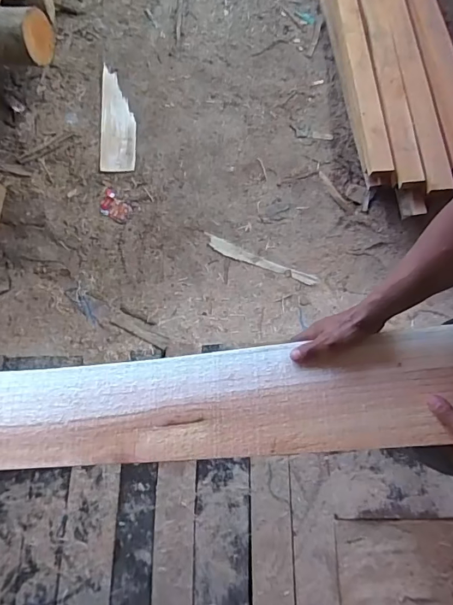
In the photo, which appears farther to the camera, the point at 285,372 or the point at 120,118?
the point at 120,118

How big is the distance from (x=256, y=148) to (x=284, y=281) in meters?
0.547

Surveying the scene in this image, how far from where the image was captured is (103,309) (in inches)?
65.02

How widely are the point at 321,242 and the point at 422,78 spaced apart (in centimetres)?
70.7

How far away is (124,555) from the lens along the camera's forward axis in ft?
4.561

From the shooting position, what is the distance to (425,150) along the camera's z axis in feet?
4.769

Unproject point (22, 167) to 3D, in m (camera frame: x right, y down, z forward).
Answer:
(-0.792, -0.531, 1.707)

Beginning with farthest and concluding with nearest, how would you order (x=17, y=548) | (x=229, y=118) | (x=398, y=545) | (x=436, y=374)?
(x=229, y=118) > (x=17, y=548) > (x=398, y=545) > (x=436, y=374)

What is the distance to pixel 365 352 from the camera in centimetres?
65.1

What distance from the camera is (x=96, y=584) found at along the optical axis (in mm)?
1376

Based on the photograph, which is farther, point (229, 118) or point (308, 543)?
point (229, 118)

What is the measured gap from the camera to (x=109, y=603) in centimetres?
136.1

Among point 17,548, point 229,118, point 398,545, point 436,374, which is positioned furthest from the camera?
point 229,118

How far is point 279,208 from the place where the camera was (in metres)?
1.651

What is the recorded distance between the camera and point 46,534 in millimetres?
1434

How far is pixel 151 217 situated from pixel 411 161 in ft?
3.197

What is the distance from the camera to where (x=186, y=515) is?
4.582 ft

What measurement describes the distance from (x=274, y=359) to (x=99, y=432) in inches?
11.13

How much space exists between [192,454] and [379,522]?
3.097 ft

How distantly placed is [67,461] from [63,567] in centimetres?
97.2

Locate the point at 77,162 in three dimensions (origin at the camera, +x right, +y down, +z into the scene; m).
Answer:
(-0.596, -0.570, 1.749)

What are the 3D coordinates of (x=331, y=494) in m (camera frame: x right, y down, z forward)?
(0.324, 0.582, 1.354)
